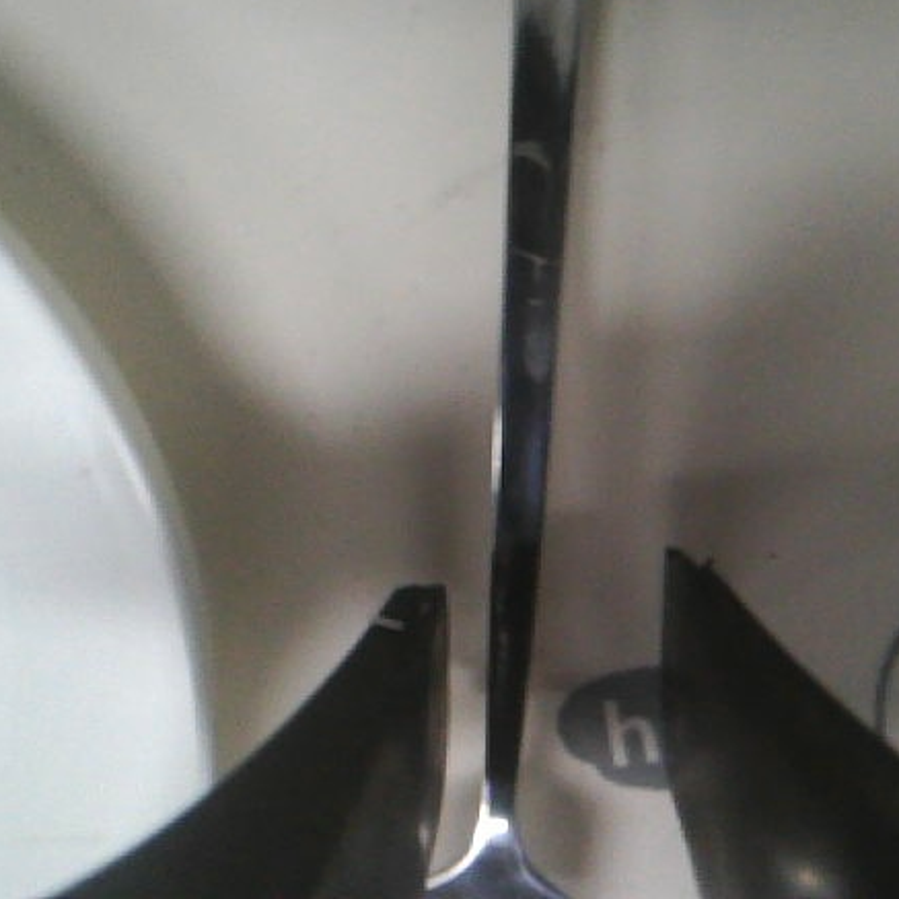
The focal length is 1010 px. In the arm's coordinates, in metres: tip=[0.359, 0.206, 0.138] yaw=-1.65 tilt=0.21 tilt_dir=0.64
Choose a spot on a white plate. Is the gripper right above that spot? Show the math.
White plate: at (46, 739)
Spot straight below the gripper: (581, 605)
Error right in the picture ≈ -0.071 m
Error up in the picture ≈ -0.018 m
Picture right, in the arm's axes = (cos(yaw), sin(yaw)) = (cos(-1.65), sin(-1.65)) = (-0.079, -0.997)
Picture up, in the arm's axes = (-sin(yaw), cos(yaw)) = (0.997, -0.079)
Move = error right × picture right + error up × picture up = -0.071 × (-0.079, -0.997) + (-0.018) × (0.997, -0.079) = (-0.012, 0.072) m
New position = tip + move = (0.359, 0.206) + (-0.012, 0.072) = (0.347, 0.278) m
Length of the move = √((-0.012)² + 0.072²) = 0.073 m
Lined up (within 0.02 m)? 0.073 ≥ 0.02, so no
